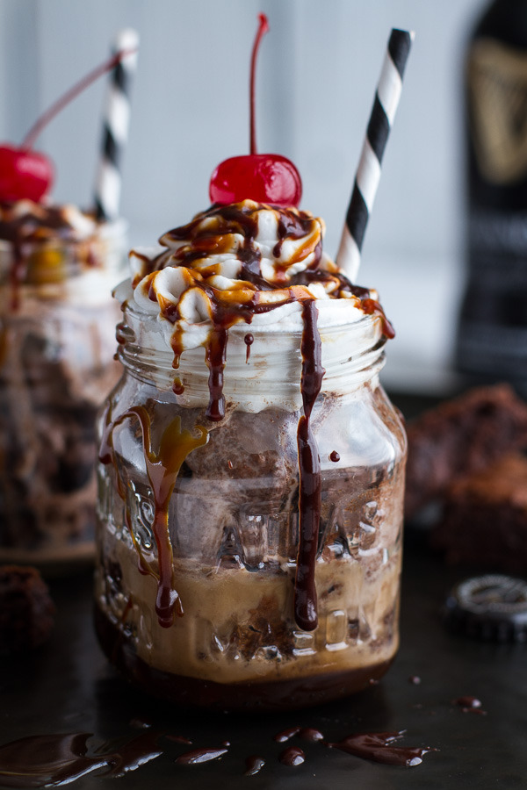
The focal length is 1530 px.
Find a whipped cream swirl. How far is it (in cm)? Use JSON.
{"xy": [242, 276], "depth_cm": 38.9}
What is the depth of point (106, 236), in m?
0.49
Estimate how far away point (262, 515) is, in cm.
38.4
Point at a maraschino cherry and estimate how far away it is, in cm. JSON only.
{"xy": [255, 165], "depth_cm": 40.5}
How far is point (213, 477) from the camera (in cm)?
38.1
